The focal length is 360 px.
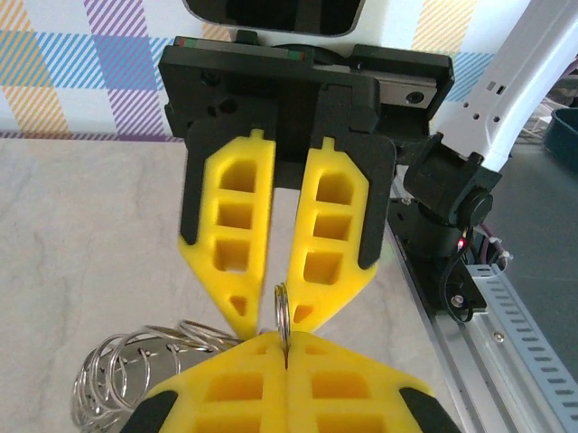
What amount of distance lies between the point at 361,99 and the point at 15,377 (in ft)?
1.232

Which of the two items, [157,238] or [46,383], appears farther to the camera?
[157,238]

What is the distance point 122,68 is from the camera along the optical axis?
0.599 m

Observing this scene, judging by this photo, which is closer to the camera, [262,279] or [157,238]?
[262,279]

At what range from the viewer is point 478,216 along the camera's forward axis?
1.201 feet

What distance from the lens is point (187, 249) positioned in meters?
0.104

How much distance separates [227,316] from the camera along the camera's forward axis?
10.3 centimetres

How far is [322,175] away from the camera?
0.355 feet

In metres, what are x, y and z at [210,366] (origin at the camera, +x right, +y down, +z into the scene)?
(-0.015, 0.030, 0.072)

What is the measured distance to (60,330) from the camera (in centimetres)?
34.8

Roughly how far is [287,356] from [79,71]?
687 mm

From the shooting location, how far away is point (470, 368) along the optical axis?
345mm

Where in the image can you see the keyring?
(283, 311)

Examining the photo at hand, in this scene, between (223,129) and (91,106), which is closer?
(223,129)

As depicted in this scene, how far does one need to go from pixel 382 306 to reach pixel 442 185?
0.146 meters

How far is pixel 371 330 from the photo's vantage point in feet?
1.215

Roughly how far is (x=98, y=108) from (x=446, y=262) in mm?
628

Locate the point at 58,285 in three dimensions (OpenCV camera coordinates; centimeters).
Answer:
(-24.9, 7.5, 38.8)
